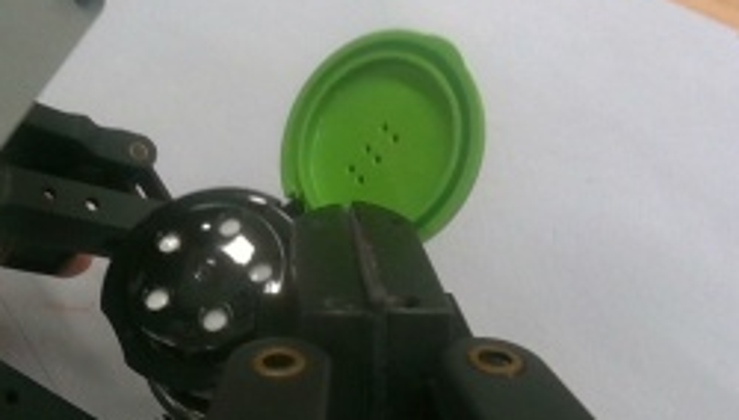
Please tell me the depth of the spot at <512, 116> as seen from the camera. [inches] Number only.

10.6

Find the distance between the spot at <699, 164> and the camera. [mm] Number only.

253

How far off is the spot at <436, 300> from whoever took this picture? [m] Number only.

0.097

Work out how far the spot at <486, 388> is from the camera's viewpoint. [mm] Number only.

82

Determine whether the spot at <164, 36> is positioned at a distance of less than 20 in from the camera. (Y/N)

Y

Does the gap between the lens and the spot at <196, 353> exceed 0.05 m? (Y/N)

Y

